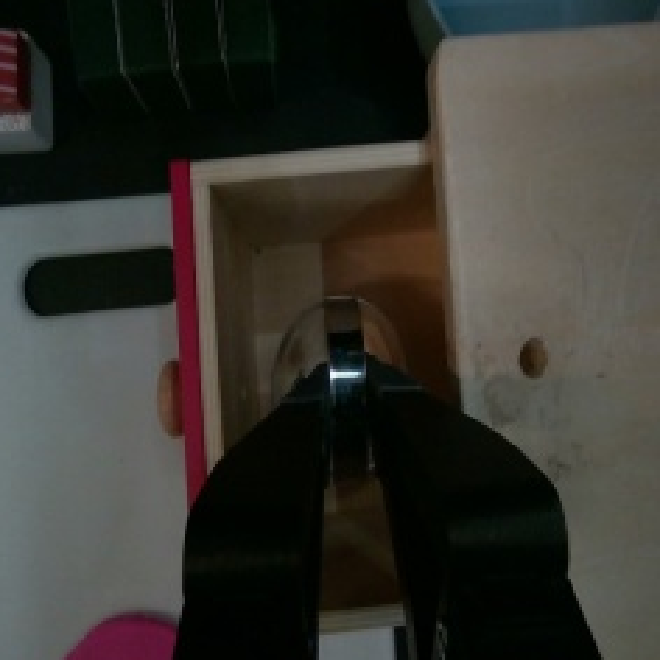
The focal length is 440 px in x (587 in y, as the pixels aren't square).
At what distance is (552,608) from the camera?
0.068m

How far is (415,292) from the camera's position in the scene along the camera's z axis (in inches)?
8.89

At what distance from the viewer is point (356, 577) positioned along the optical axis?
149 millimetres

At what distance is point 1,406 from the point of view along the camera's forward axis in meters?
0.214

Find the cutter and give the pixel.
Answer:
[345, 331]

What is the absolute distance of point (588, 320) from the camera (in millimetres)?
127

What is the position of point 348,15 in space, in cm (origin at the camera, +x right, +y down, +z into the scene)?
(1.0, -13.0, 24.0)

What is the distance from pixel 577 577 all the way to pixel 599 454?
2.7 centimetres

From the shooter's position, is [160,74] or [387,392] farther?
[160,74]

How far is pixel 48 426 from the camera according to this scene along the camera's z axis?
0.215m

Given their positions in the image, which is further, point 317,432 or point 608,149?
point 608,149

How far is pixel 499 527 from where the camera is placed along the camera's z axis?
0.233 feet

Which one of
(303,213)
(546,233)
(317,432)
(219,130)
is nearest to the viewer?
(317,432)

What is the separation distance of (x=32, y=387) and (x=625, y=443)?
25.1 centimetres

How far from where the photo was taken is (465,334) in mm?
125

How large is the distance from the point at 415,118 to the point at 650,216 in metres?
0.134

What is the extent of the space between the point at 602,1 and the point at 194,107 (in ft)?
0.725

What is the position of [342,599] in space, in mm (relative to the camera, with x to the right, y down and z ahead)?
(4, 63, 136)
